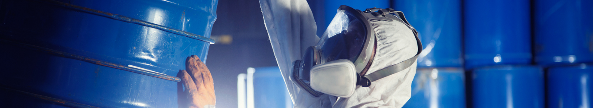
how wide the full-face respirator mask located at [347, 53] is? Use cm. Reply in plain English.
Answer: roughly 14.9 centimetres
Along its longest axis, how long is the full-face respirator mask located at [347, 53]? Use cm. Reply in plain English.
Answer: close to 26.0 centimetres
